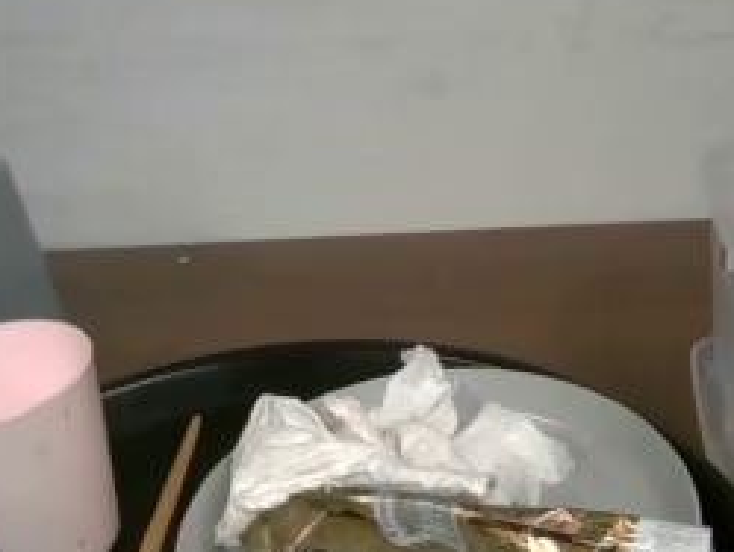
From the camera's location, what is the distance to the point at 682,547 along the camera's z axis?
27.1cm

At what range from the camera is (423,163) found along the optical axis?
610 millimetres

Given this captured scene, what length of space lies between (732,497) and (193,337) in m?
0.315

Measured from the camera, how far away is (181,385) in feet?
1.505

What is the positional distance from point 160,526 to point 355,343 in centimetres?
13.1

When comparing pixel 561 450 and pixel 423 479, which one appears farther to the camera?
pixel 561 450

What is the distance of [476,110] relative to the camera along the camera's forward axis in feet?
1.935

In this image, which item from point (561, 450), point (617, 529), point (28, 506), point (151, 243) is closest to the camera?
point (617, 529)

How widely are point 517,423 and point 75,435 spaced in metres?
0.169

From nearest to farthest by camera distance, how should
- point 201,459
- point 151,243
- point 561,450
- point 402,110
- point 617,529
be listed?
point 617,529 → point 561,450 → point 201,459 → point 402,110 → point 151,243

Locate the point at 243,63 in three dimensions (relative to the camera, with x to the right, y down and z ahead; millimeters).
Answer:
(-76, -129, 601)

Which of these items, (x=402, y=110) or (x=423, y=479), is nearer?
(x=423, y=479)

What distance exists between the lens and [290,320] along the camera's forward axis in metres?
0.545

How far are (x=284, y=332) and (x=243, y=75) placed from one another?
174mm

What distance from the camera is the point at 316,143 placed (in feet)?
2.016

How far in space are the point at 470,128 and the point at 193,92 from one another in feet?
0.576

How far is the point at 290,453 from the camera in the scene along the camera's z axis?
32.1 centimetres

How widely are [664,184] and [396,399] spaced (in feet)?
0.872

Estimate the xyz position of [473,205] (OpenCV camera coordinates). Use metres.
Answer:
(0.068, -0.044, 0.616)

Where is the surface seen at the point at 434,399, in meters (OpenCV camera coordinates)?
(0.030, 0.055, 0.416)

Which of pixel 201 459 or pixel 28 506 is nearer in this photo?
pixel 28 506

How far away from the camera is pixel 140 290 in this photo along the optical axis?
0.606m

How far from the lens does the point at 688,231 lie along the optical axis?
583mm
